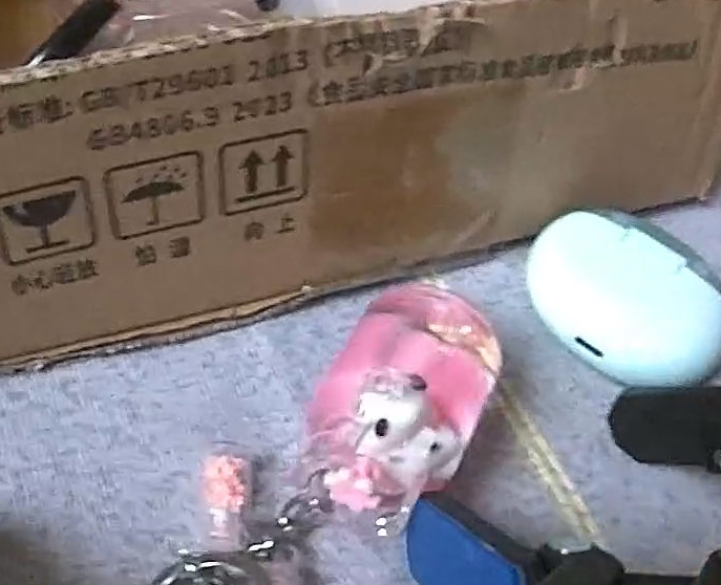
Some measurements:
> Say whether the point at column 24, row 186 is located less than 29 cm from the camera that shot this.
yes
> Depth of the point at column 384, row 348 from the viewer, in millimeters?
around 163 mm
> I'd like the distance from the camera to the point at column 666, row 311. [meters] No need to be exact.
around 0.19 m
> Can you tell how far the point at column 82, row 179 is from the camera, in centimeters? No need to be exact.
around 15 cm
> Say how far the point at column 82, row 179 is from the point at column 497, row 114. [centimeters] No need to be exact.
around 10 cm
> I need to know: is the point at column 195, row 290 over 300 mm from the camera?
no
